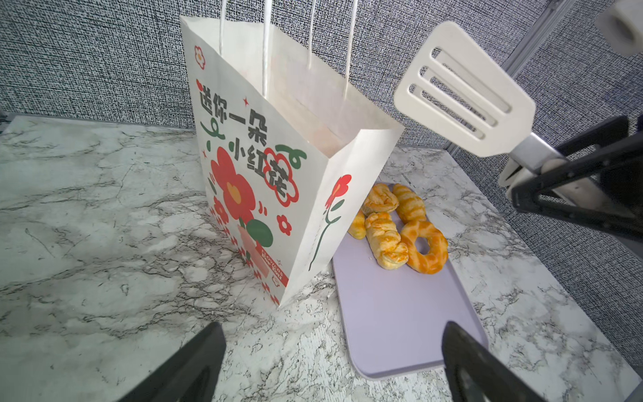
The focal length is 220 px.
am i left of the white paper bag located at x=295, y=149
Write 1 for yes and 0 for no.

0

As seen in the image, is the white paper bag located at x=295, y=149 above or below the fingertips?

Above.

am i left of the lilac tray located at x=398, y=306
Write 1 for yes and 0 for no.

1

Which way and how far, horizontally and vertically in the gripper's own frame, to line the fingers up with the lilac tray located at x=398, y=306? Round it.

Right by 0.12 meters / down by 0.24 meters.

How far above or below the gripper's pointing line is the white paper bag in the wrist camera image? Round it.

Up by 0.05 meters.

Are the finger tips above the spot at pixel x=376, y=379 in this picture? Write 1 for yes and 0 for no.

1.

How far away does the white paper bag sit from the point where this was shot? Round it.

0.17 meters.

